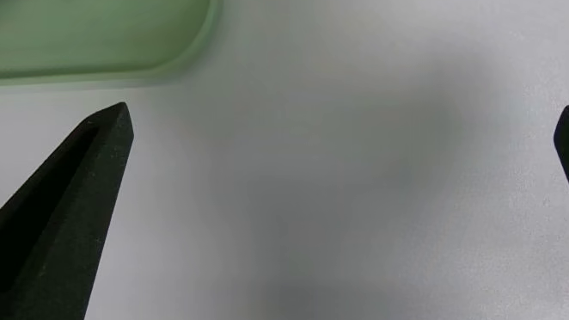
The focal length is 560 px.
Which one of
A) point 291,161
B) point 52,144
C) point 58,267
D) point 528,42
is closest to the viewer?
point 58,267

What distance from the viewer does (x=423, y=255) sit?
0.714ft

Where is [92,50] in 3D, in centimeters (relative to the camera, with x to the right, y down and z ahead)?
(-8.5, -4.9, 24.7)

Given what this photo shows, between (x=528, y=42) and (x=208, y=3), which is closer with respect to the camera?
(x=528, y=42)

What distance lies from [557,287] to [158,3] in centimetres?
19.5

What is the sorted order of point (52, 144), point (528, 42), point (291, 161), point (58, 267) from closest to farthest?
1. point (58, 267)
2. point (528, 42)
3. point (291, 161)
4. point (52, 144)

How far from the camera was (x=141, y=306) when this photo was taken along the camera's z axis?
9.91 inches

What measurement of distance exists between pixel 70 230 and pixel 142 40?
0.170 metres

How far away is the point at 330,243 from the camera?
0.227 meters

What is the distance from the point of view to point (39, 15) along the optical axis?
25.2 centimetres

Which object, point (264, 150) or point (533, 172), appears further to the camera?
point (264, 150)

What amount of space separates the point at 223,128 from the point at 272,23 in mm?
48

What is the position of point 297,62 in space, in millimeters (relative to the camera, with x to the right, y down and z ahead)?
(5, -39, 225)

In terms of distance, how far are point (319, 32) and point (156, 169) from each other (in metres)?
0.092

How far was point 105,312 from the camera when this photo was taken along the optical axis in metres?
0.257

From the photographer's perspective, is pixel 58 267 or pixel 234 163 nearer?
pixel 58 267

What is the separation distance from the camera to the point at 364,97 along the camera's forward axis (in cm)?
21.9

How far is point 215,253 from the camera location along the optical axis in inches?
9.47

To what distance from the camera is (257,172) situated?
9.16 inches

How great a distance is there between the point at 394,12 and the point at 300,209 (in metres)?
0.087

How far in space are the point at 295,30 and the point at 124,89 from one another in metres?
0.080

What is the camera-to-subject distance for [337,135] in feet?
0.731

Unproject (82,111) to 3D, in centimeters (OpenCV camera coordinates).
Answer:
(-9.1, -2.2, 25.2)
